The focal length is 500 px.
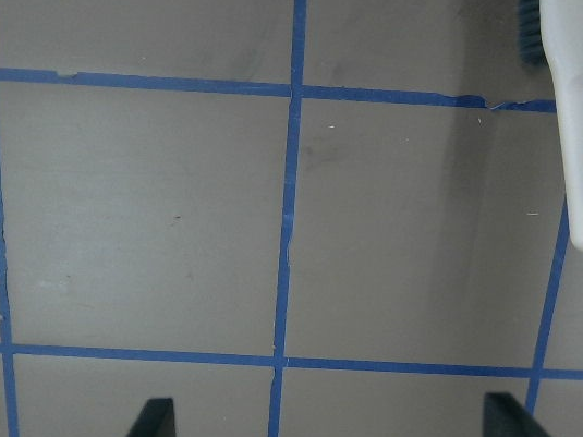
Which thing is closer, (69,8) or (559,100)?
(559,100)

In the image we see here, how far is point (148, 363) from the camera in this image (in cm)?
46.2

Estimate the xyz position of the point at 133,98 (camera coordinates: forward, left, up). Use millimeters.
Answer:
(407, 127, 97)

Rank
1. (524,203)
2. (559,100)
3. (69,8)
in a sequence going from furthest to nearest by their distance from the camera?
(524,203), (69,8), (559,100)

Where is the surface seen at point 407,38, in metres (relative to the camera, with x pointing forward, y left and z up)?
(0.398, -0.091, 0.142)

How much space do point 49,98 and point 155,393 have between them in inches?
10.87

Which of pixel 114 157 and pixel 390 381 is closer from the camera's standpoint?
pixel 114 157

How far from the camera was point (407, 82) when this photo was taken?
1.329 feet

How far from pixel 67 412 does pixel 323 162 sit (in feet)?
1.097

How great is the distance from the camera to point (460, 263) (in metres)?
0.441

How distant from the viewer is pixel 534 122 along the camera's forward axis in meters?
0.413

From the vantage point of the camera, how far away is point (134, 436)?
0.121m

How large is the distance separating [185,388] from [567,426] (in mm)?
366

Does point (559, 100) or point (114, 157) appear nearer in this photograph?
point (559, 100)

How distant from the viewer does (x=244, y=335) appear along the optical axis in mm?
456

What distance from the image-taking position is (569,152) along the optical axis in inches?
13.82

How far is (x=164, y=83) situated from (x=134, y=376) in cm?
26.5

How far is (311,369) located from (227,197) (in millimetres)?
177

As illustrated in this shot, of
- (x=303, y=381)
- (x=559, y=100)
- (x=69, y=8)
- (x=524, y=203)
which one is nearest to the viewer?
(x=559, y=100)

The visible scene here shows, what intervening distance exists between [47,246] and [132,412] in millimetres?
174

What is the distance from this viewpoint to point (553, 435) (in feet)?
1.582

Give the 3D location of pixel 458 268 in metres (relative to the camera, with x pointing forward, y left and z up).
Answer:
(0.442, -0.147, -0.044)

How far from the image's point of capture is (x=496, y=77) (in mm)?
405
